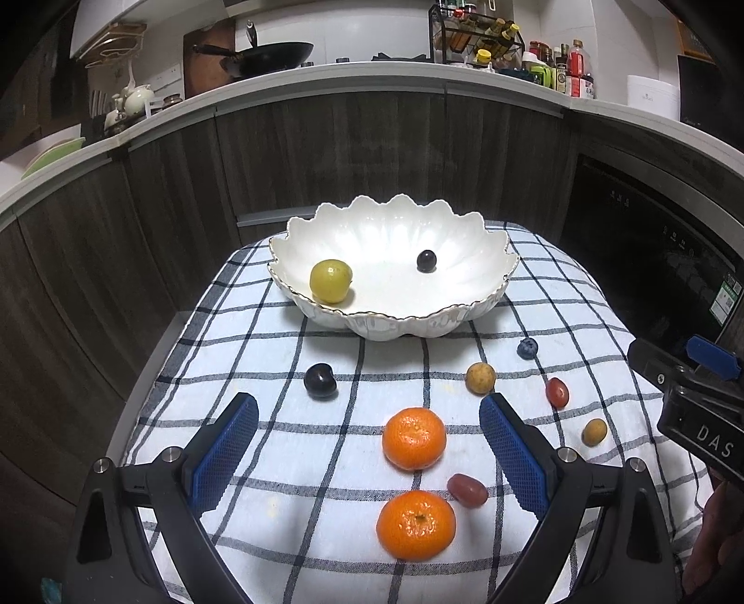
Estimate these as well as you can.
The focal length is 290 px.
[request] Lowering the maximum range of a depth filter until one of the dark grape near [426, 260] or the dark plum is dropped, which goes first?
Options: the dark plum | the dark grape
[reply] the dark grape
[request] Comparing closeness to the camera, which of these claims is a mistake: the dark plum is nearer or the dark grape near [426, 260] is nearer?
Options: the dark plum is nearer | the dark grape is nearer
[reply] the dark grape is nearer
